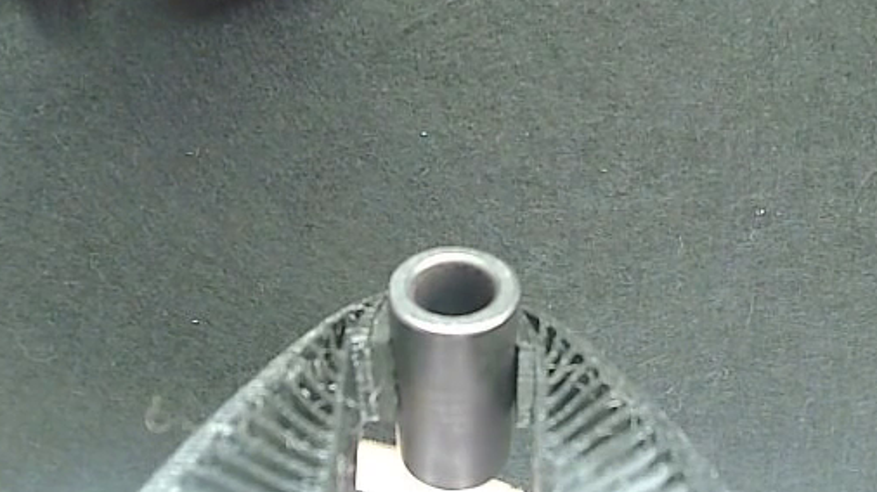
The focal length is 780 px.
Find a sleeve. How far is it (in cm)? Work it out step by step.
Position in the image: (454, 409)
Edges: (454, 246), (454, 489)
Span in the image = 489 - 246 = 243 px
True span ≈ 4.1 cm
Distance from the camera = focal length · true span / span in the image = 780 · 4.1 / 243 = 13.2 cm
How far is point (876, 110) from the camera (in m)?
0.248
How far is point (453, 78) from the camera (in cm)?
24.2
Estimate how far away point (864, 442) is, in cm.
25.6
